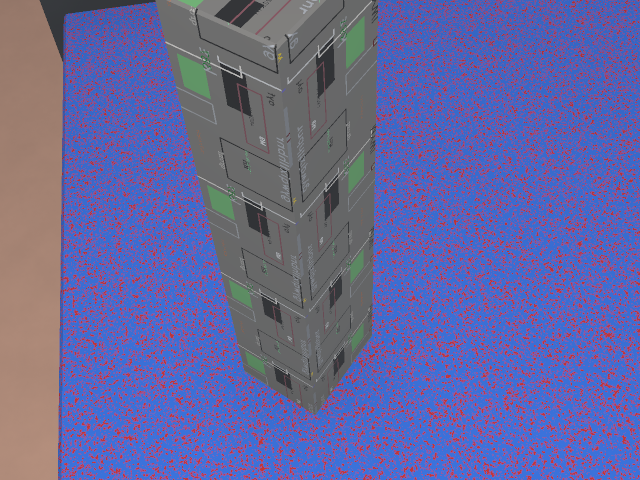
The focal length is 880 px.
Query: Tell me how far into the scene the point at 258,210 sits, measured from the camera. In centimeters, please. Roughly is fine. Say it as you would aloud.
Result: twenty-six centimetres
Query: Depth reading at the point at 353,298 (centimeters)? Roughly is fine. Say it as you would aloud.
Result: thirty-four centimetres
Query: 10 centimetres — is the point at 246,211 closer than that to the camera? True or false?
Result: false
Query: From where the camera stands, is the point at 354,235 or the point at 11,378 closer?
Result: the point at 354,235
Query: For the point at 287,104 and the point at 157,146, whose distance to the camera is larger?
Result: the point at 157,146
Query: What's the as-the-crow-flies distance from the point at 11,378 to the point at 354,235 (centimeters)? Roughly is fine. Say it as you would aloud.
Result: ninety-four centimetres
